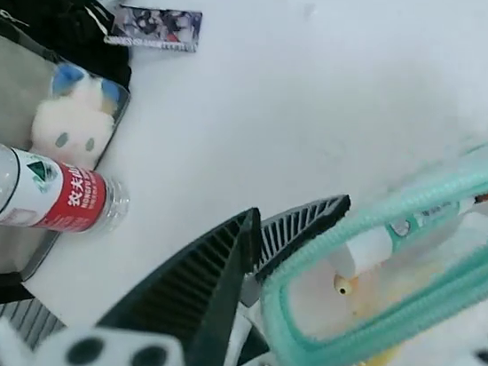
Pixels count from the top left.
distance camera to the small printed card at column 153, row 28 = 43.7 cm.
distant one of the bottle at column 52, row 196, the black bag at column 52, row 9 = The black bag.
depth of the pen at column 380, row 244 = 16.9 cm.
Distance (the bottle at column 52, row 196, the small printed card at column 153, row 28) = 20.8 cm.
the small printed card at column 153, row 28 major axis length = 9.3 cm.
